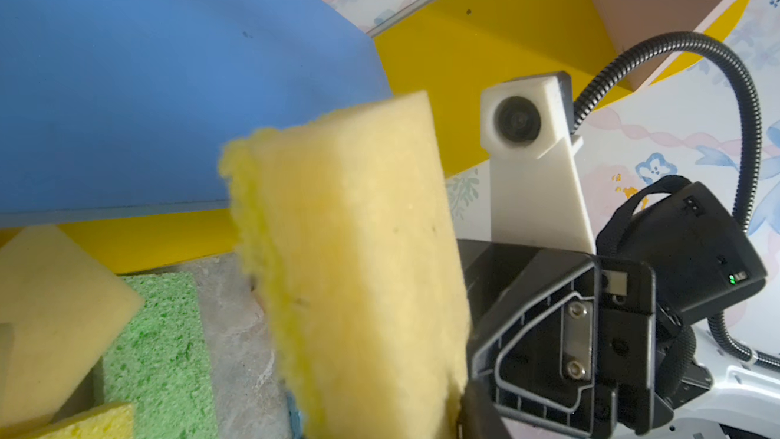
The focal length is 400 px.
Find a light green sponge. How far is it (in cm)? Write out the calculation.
Position in the image: (152, 370)
Opposite edges: (95, 386), (210, 373)
Span in the image = sqrt((210 - 95)^2 + (386 - 373)^2) = 116 px
True span ≈ 7.1 cm
Depth = focal length * true span / span in the image = 400 * 7.1 / 116 = 24.5 cm
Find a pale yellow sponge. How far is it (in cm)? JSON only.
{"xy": [337, 186], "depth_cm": 5.5}
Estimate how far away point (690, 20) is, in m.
0.248
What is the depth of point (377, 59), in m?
0.510
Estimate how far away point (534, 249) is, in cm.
18.0
